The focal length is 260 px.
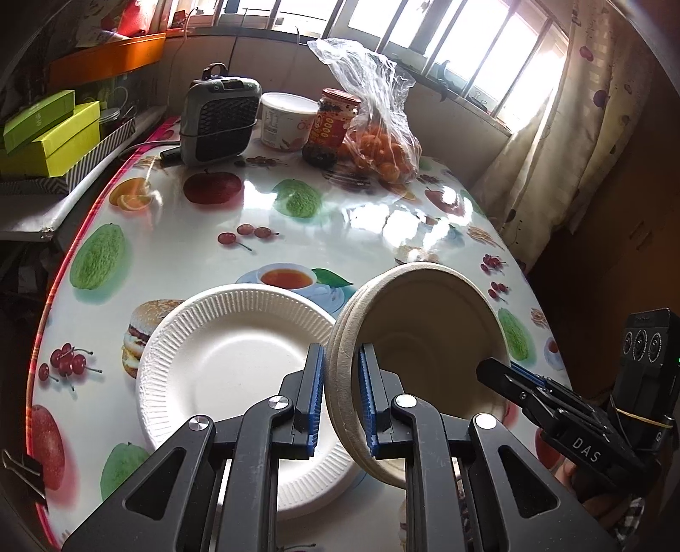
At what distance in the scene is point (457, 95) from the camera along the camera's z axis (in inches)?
21.19

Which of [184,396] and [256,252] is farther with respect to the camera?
[256,252]

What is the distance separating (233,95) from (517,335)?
530 millimetres

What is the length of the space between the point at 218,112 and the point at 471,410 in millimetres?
410

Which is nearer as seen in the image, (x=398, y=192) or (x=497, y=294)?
(x=497, y=294)

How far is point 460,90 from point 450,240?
53.6cm

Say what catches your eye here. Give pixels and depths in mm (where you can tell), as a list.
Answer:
- grey heater (219,119): 265 mm
- white ribbed paper plate (229,364): 175 mm
- curtain (565,140)
- fruit-print table (204,254): 240 mm
- white tub (287,121): 364 mm
- red-lidded jar (334,125): 355 mm

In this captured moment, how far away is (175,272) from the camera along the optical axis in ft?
0.713

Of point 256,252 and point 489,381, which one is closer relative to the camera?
point 489,381

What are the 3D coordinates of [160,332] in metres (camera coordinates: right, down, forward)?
(-0.126, 0.034, 0.152)

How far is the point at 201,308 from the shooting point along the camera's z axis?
0.176m

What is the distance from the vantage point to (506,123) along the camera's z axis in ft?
1.971

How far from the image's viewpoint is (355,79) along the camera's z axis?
14.22 inches

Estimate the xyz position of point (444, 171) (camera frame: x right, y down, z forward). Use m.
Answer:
(0.280, -0.299, 0.601)

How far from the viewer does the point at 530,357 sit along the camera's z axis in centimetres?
31.3

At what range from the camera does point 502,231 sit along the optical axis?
591mm

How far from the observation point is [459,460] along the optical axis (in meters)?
0.063

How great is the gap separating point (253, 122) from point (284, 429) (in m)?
0.392
